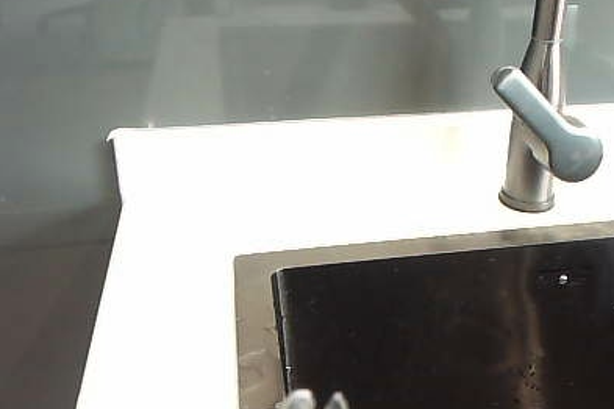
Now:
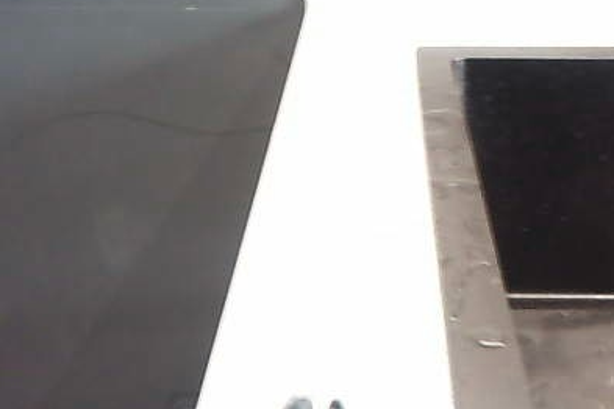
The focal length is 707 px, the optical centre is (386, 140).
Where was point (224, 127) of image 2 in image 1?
[39, 329]
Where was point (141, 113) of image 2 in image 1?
out of view
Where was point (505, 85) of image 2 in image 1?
[326, 289]
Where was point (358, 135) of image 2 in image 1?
[170, 395]
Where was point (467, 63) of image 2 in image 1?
[285, 273]
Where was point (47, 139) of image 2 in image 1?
out of view
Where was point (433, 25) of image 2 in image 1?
[255, 218]
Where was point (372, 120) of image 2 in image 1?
[186, 371]
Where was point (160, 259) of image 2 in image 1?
out of view
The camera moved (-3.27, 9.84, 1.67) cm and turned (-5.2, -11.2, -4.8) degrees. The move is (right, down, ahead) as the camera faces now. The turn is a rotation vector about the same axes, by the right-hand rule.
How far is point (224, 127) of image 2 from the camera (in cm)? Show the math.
Match in image 1: (39, 329)
Lens distortion: small
Corrected for the turn = (39, 329) rotated by (5.2, 11.2, 4.8) degrees = (191, 229)
Disparity in y = 229 - 127 = 102 px
Pixels from centre = 229 - 140 = 89 px
Depth = (focal length * move down - pixels from centre * move ahead) / disparity = (707 * 9.84 - 89 * 1.67) / 102 = (6956.88 - 148.63) / 102 = 6808.25 / 102 = 66.7 cm
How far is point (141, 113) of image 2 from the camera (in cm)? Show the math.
Match in image 1: out of view, so can't triangulate
Depth by eye ~ 66.7 cm
